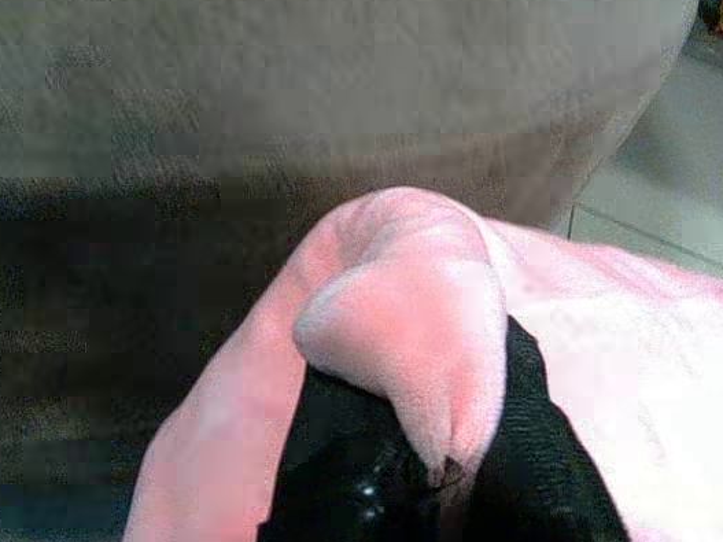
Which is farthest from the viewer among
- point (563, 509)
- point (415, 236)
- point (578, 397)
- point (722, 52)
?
point (722, 52)

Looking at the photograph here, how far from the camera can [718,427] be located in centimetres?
10.9

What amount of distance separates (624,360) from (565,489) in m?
0.064

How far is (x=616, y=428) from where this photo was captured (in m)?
0.096

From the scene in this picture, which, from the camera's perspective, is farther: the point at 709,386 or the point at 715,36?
the point at 715,36

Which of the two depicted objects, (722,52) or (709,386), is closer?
(709,386)

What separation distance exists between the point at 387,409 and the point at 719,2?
1.477 meters

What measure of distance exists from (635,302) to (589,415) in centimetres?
4.2

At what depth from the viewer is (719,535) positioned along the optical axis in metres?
0.089

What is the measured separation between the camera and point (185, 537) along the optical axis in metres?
0.104

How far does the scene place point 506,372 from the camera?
0.215 feet

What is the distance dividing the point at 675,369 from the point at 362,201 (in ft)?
0.256

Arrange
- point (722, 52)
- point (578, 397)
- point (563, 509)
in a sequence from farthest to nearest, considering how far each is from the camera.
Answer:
1. point (722, 52)
2. point (578, 397)
3. point (563, 509)

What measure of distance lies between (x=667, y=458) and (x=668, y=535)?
0.013m

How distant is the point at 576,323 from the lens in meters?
0.115

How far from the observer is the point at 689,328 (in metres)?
0.130

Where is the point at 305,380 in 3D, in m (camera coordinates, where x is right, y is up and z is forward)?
(-0.007, -0.014, 0.071)

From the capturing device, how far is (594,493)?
0.057 m

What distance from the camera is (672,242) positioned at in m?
0.669

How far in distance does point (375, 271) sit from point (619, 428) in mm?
60

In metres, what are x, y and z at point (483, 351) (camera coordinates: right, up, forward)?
(0.013, -0.009, 0.061)

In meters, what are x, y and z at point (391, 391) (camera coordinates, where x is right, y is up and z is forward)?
(0.003, -0.013, 0.060)
